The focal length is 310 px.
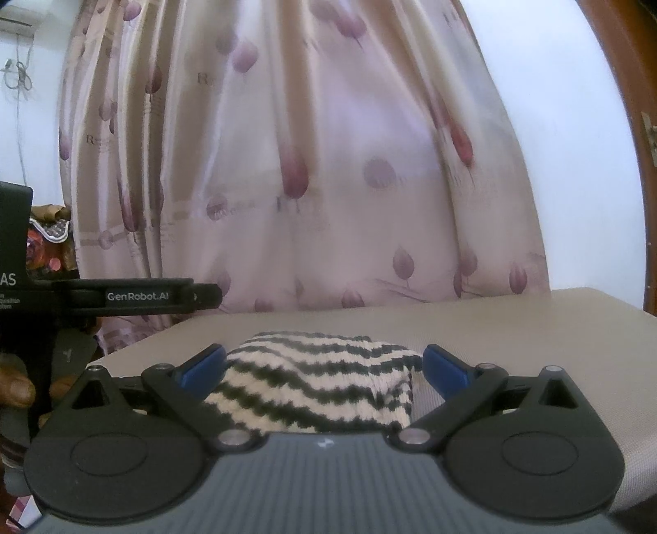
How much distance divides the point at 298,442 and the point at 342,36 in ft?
3.179

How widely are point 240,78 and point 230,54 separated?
11.6 cm

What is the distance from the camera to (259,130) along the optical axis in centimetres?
78.5

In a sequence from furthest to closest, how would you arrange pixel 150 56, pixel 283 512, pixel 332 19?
pixel 150 56, pixel 332 19, pixel 283 512

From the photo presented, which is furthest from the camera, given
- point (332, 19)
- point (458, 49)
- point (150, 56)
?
point (150, 56)

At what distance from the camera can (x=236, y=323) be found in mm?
796

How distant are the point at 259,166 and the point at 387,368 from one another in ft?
2.277

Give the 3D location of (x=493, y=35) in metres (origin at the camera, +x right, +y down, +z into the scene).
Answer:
(0.475, -0.682, 0.576)

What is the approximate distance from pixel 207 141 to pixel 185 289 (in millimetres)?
839

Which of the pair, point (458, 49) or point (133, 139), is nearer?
point (458, 49)

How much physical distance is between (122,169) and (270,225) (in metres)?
0.587

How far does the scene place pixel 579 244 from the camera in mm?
621

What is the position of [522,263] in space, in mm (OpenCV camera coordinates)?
(496, -27, 666)

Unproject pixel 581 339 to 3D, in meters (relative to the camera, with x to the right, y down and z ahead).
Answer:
(0.412, 0.105, 0.362)

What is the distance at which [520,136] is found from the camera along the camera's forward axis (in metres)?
0.620

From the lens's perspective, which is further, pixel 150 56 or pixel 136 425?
pixel 150 56

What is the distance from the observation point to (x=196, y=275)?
89.0 centimetres

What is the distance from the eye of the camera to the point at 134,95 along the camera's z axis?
0.809m

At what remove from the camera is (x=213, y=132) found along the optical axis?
2.683ft

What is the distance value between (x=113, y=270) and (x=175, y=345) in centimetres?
63.9

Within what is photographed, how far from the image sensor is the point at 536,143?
61.2 centimetres

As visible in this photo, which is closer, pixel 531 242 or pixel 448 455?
pixel 448 455

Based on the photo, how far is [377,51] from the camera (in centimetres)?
66.6
